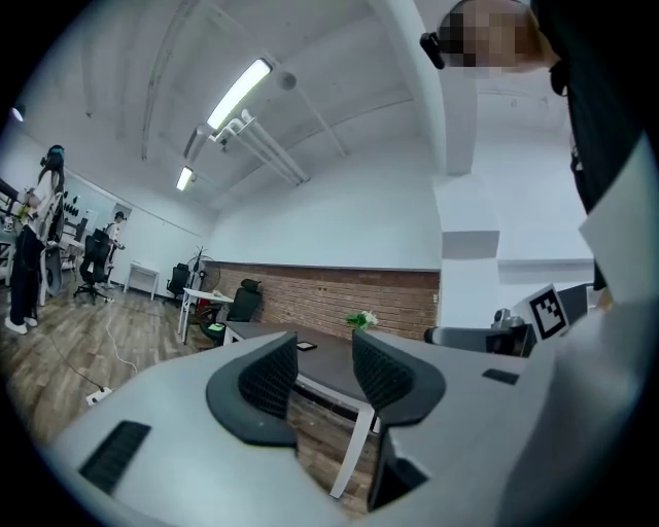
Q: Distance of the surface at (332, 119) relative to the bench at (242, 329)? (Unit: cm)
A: 246
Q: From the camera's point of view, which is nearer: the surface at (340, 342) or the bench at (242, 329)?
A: bench at (242, 329)
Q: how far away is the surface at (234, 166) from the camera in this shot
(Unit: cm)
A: 252
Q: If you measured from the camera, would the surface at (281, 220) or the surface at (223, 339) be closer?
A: surface at (223, 339)
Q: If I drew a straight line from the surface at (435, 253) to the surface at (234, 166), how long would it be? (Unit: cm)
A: 355
